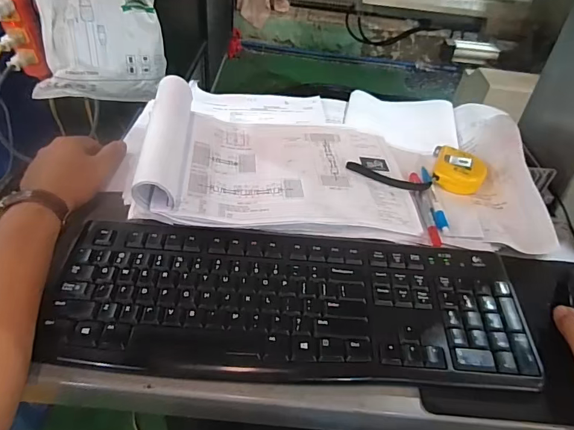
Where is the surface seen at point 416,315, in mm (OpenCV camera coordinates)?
(120, 93, 382)

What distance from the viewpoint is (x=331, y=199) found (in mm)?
466

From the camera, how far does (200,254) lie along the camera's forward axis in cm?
41.1

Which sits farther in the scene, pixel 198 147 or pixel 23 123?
pixel 23 123

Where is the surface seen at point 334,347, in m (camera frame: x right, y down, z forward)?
(0.041, 0.114, 0.355)

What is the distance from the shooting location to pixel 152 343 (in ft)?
1.150

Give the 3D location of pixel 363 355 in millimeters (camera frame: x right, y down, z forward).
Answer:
(66, 120, 353)

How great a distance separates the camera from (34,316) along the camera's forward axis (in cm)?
35.0

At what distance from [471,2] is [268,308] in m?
2.229

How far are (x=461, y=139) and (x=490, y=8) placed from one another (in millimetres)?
1893

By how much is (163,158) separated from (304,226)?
6.43 inches

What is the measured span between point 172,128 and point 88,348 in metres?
0.240

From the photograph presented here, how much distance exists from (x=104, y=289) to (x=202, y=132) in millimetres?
245

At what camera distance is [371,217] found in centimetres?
45.7

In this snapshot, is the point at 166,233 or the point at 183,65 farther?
the point at 183,65

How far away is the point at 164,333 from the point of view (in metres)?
0.355

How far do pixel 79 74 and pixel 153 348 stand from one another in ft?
1.743

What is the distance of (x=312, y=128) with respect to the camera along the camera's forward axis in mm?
582

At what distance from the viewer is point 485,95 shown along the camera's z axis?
1.417 meters

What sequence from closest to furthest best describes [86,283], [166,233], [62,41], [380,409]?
[380,409] < [86,283] < [166,233] < [62,41]

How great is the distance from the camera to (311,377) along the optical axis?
1.126 feet

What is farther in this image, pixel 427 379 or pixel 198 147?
pixel 198 147

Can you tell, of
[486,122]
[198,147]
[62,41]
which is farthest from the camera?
[62,41]
